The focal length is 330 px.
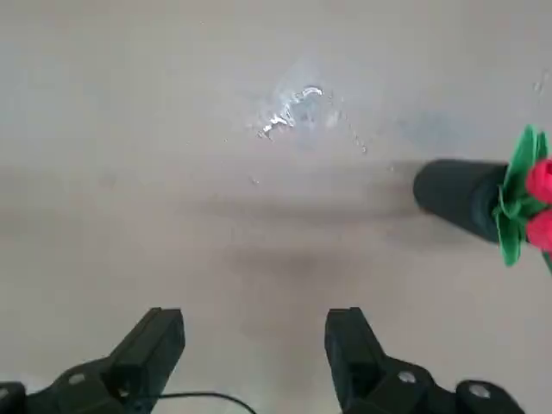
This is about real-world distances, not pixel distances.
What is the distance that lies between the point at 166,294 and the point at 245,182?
253mm

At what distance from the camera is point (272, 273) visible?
1.946 ft

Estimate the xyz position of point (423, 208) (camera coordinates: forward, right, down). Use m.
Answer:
(0.551, 0.240, -0.004)

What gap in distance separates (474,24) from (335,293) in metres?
0.486

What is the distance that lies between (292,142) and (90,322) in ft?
1.646

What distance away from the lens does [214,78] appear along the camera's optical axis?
1.749 feet

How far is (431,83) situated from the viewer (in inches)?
20.66

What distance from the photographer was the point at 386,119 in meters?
0.538

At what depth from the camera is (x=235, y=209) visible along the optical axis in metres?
0.573

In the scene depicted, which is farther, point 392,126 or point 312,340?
point 312,340

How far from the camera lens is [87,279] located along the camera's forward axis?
606 mm

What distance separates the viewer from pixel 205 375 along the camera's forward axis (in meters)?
0.637

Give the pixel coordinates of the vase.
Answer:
(454, 199)

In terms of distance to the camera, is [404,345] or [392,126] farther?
[404,345]

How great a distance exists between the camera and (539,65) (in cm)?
51.5

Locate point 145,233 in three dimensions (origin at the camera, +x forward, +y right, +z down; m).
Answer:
(0.586, -0.235, 0.040)

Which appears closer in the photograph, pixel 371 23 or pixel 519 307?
pixel 371 23

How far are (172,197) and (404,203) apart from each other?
395 millimetres
